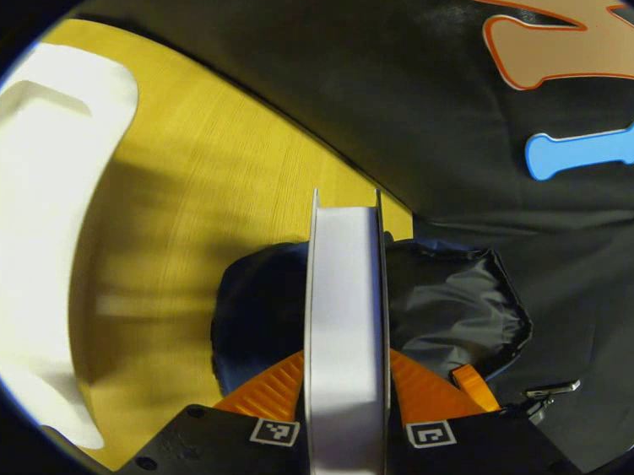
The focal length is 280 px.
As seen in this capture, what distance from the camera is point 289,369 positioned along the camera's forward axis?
0.11m

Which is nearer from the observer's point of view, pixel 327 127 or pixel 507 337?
pixel 507 337

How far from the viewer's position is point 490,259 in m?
0.24

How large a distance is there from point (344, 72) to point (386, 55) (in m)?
0.06

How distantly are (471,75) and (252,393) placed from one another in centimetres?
38.1

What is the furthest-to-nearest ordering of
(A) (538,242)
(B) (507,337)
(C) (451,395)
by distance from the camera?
1. (A) (538,242)
2. (B) (507,337)
3. (C) (451,395)

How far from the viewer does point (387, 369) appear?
9.5 centimetres

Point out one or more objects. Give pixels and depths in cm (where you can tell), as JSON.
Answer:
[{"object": "yellow table", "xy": [192, 211]}, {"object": "book", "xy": [346, 337], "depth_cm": 10.6}, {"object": "white bookshelf", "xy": [32, 211]}, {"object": "schoolbag", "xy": [454, 304], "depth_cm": 23.9}]

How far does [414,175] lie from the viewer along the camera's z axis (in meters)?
0.50

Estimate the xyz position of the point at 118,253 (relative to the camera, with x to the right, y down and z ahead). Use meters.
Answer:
(-0.231, 0.020, 0.250)

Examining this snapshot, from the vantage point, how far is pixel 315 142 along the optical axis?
485mm

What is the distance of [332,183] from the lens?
51.4 centimetres

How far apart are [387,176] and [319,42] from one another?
0.36 m

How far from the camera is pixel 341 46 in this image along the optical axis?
0.759 ft

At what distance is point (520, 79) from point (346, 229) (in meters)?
0.32

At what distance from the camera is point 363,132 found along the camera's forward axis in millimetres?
398

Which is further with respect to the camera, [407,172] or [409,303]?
[407,172]

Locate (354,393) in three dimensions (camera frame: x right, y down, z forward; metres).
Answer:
(0.013, 0.073, 0.094)
